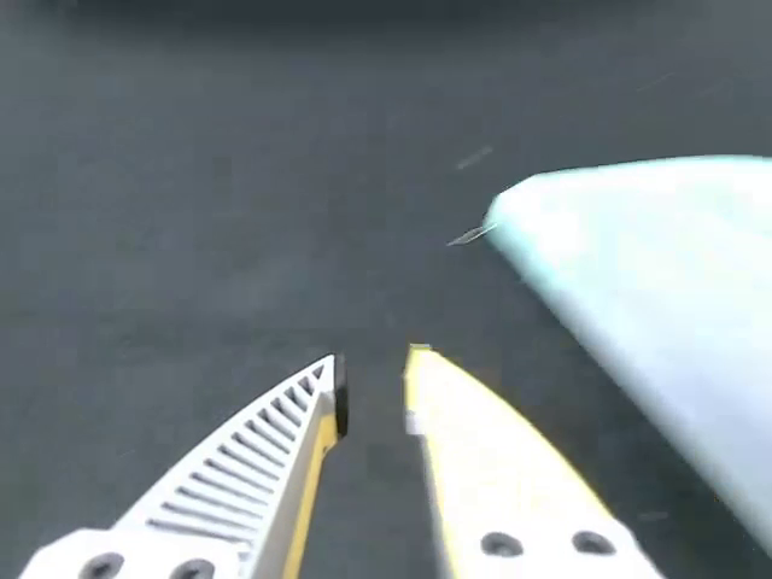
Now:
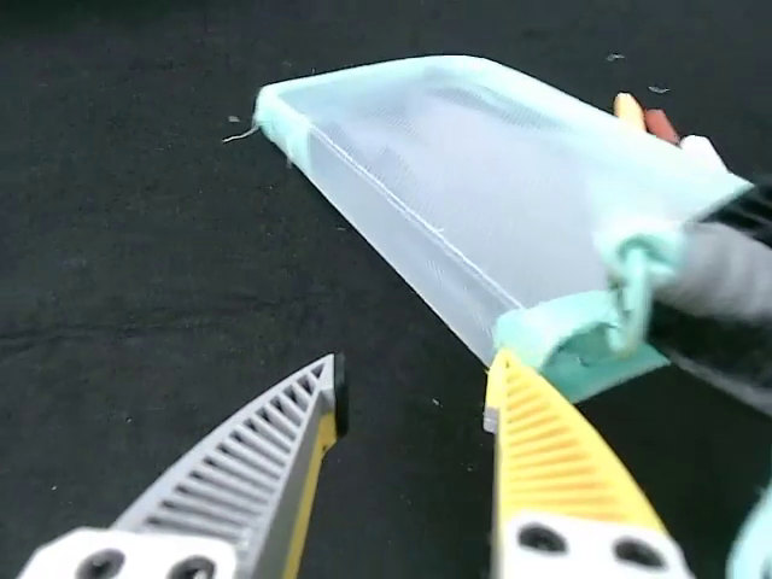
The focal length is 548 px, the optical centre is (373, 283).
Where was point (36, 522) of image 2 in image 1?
hidden
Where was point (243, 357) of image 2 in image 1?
hidden
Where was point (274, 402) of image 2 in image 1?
on the gripper
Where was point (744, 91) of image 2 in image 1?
out of view
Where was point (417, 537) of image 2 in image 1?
out of view
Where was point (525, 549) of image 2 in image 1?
on the gripper
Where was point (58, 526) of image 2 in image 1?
hidden
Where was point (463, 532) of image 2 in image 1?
out of view
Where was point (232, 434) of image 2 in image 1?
on the gripper
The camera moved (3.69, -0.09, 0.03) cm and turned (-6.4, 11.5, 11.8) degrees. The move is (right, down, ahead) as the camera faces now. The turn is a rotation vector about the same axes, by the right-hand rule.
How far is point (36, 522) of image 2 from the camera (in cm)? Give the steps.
Same point in image 1: hidden, so can't triangulate
Depth by eye ≈ 19.2 cm
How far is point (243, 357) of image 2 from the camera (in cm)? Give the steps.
Same point in image 1: hidden, so can't triangulate
Depth by eye ≈ 22.3 cm
